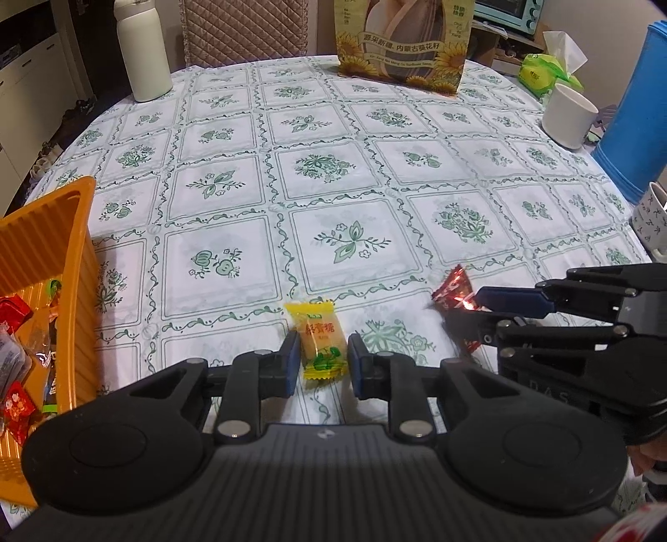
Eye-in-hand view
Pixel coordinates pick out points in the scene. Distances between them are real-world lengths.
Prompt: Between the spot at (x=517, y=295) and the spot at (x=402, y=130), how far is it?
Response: approx 23.9 cm

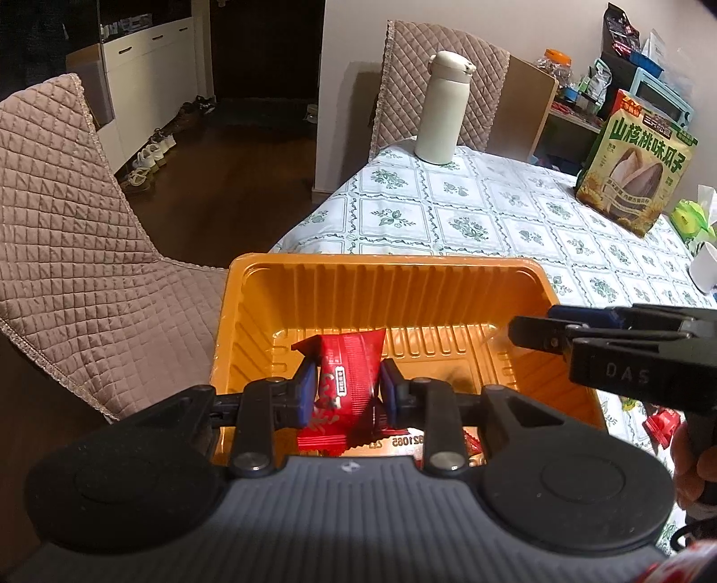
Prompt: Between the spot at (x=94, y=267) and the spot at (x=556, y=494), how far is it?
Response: approx 75.2 cm

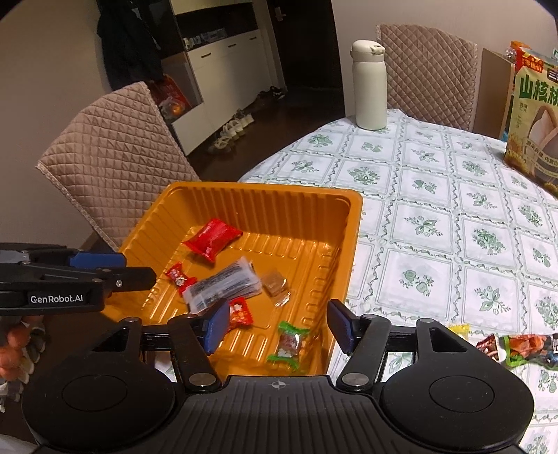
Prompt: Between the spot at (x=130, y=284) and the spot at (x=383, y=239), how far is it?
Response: approx 27.5 cm

